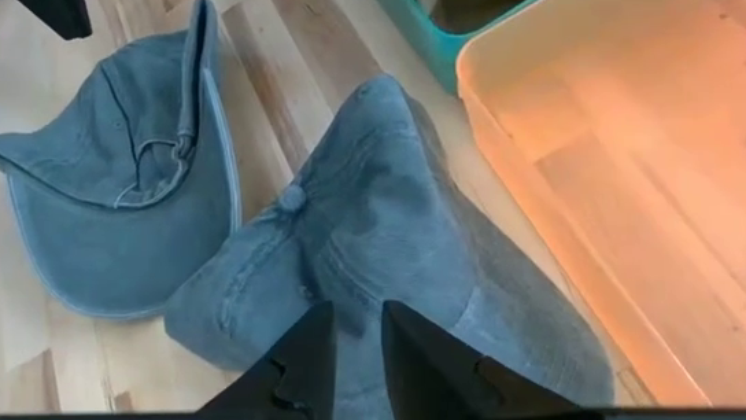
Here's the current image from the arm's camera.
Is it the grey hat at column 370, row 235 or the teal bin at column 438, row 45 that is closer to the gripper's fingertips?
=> the grey hat
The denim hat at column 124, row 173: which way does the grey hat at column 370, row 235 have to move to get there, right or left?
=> left
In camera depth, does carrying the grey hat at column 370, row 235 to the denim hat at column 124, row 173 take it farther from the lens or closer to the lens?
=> farther
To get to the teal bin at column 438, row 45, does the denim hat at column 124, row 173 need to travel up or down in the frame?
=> up
